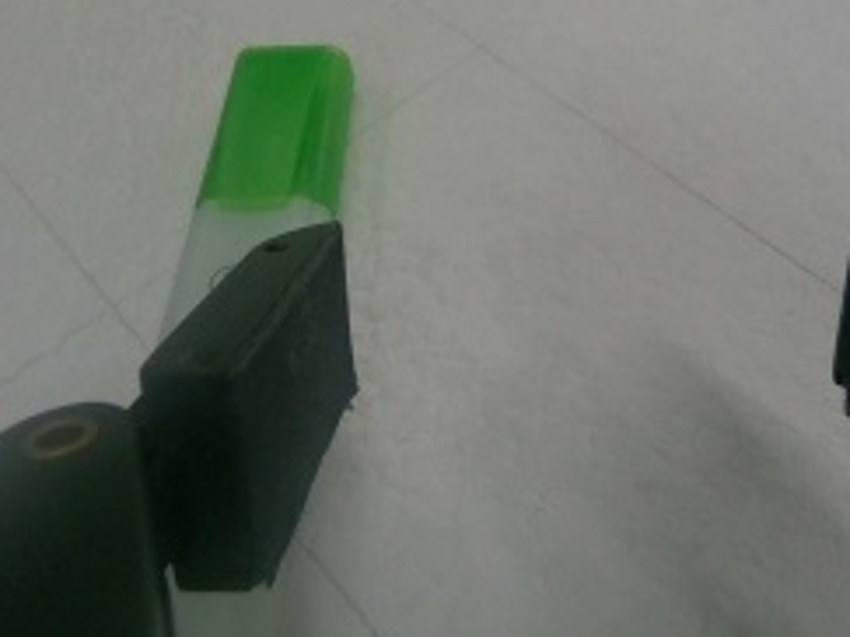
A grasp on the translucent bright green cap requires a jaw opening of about 2.3 cm.
